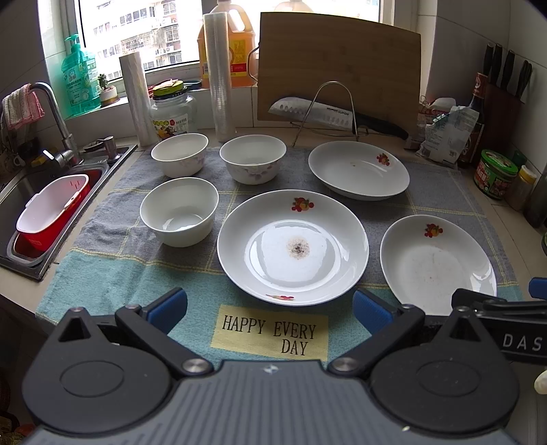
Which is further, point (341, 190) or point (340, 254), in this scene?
point (341, 190)

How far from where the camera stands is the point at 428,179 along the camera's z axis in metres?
0.440

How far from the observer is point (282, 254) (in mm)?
309

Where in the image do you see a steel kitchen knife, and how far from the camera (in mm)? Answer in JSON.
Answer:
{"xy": [321, 114], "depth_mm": 469}

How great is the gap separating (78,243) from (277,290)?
12.78 inches

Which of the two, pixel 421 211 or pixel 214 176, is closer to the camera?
pixel 421 211

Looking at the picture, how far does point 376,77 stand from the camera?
42.5cm

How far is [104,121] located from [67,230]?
16.41 inches

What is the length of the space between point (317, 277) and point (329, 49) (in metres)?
0.436

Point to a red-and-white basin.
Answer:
(51, 212)

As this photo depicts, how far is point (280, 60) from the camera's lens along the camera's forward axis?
430 millimetres

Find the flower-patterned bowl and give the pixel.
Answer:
(253, 159)

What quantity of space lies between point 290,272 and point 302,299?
43mm

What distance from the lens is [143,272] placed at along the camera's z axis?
0.291 meters

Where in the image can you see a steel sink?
(20, 192)

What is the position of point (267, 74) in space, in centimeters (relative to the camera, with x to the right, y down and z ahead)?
(-0.9, -31.1, 44.6)

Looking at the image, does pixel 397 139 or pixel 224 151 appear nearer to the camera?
pixel 224 151

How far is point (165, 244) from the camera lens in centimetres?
30.8

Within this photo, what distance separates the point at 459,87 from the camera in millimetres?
432

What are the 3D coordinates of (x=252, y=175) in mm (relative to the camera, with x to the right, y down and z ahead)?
(-31, -83, 387)

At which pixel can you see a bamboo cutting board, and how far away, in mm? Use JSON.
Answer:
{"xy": [338, 65], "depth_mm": 423}

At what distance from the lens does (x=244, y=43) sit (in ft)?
1.493

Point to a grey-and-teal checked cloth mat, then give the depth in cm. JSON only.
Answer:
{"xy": [112, 274], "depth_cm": 28.8}
